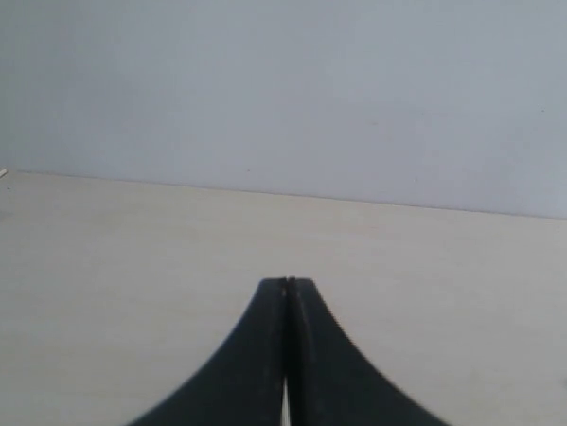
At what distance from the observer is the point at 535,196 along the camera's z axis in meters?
0.736

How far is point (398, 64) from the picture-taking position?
0.628 m

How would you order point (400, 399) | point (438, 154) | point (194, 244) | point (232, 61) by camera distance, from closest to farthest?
point (400, 399)
point (194, 244)
point (232, 61)
point (438, 154)

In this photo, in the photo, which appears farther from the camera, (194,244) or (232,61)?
(232,61)

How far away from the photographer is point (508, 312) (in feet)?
1.602

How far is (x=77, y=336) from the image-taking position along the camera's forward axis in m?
0.410

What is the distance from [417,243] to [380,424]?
0.575 m

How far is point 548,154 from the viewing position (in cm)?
69.8

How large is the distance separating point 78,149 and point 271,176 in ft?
0.955

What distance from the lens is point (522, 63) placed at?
0.627 meters

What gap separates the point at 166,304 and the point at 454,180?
482 mm

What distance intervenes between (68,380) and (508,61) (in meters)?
0.630

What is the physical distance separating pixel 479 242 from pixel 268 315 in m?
0.597

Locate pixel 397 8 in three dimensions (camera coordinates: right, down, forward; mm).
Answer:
(146, -262, 590)

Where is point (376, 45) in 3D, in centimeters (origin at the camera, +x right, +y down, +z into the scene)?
(12.4, -22.4, 61.5)

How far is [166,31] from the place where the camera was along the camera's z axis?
0.608 m

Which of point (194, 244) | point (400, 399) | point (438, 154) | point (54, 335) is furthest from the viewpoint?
point (438, 154)

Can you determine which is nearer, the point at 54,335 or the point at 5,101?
the point at 54,335

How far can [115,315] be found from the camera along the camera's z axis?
438mm

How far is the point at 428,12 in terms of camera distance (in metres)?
0.593

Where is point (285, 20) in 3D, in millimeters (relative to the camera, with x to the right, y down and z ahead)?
(2, -252, 599)

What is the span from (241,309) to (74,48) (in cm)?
42.6

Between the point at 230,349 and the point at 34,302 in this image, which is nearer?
the point at 230,349
